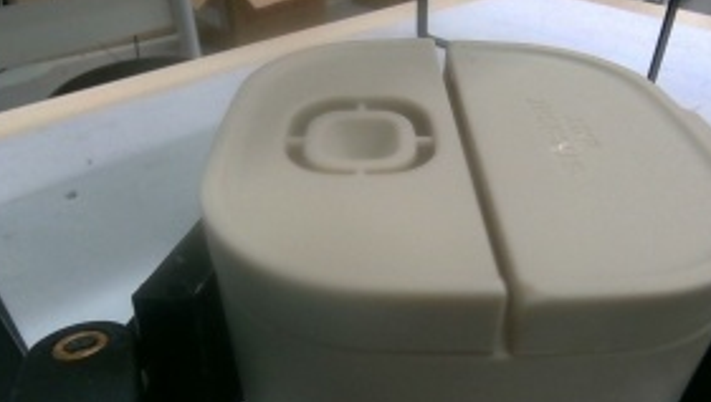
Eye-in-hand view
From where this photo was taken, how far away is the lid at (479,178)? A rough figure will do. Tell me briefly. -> The lid at (479,178) sits about 0.05 m away.
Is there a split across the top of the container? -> Yes, there is.
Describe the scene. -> A cream-colored container with rounded corners fills much of the view, and its top is divided into two sections. Black parts are visible at the lower left, one with a brass-colored ring. Behind them is a pale surface with a light wood-colored edge.
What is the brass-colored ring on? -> The brass-colored ring is on a rounded black part.
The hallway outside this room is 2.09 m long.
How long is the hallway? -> The hallway is 2.09 m long.
